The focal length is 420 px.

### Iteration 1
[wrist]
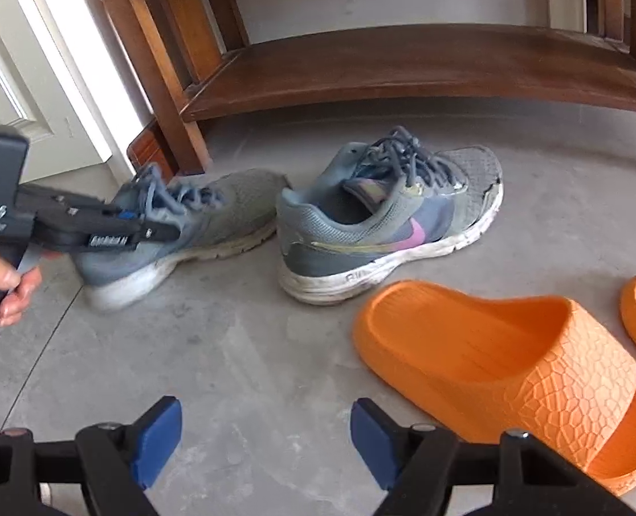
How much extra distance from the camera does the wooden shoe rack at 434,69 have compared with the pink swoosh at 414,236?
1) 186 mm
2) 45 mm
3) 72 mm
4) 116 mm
4

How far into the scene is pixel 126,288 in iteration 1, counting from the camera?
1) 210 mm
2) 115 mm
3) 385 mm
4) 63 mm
3

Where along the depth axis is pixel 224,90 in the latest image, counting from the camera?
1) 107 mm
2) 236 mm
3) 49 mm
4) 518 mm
4


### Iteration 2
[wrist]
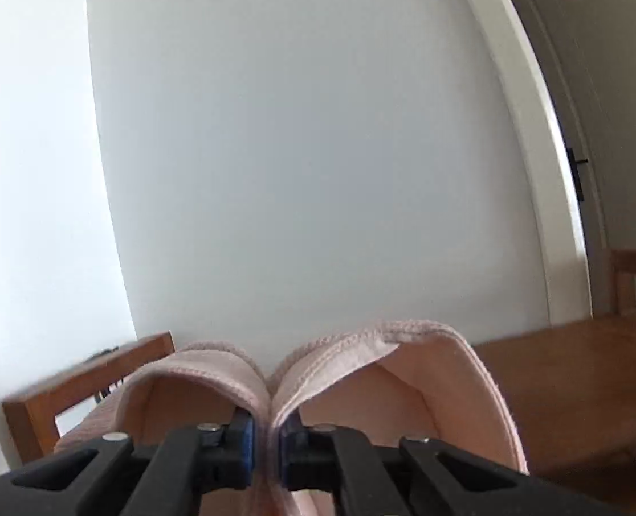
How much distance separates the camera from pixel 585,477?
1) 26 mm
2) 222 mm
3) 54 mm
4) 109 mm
2

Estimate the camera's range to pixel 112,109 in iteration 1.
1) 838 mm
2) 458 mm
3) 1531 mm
2

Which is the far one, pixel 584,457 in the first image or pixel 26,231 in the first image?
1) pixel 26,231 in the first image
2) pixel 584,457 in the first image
1

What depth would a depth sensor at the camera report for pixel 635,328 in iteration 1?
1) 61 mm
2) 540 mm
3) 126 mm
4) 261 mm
4

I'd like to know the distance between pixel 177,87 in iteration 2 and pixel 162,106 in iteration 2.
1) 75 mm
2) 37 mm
2

